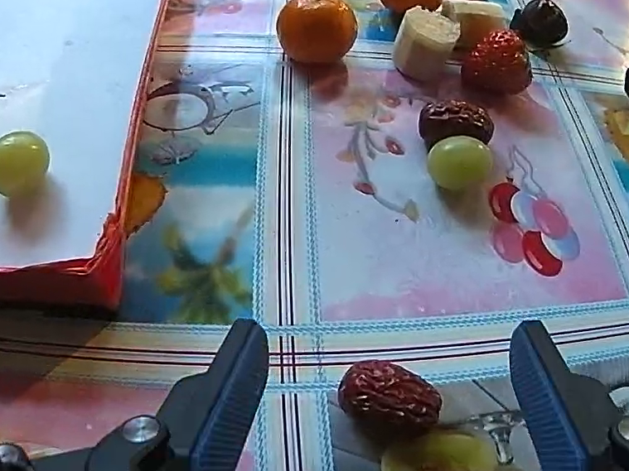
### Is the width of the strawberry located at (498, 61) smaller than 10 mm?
no

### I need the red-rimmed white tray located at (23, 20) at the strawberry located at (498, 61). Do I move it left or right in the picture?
right

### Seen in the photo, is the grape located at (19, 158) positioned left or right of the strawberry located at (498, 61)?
left

